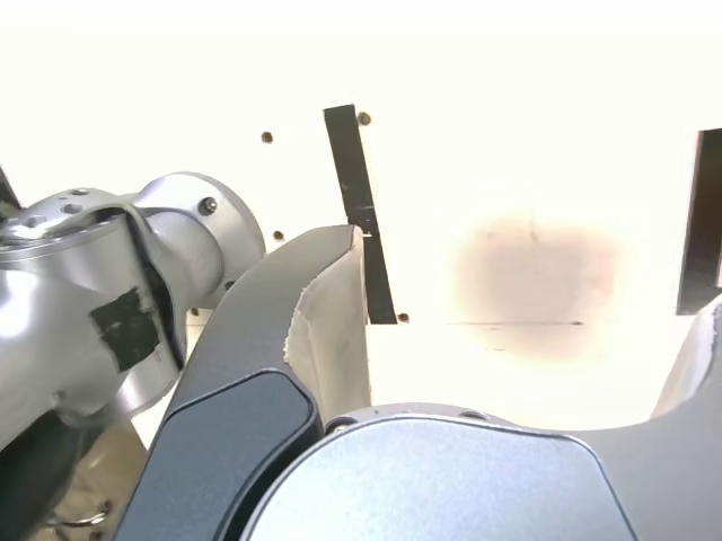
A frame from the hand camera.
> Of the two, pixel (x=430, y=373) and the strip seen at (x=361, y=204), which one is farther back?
Pixel (x=430, y=373) is further away.
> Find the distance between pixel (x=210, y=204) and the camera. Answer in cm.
29.5 centimetres from the camera.
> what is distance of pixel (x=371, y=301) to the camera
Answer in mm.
About 311 millimetres from the camera.
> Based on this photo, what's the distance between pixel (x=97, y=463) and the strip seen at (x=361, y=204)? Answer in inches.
Just about 89.1 inches.
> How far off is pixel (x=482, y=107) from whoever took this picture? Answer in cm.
It's 23.6 centimetres away.
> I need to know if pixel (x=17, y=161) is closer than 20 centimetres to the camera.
no
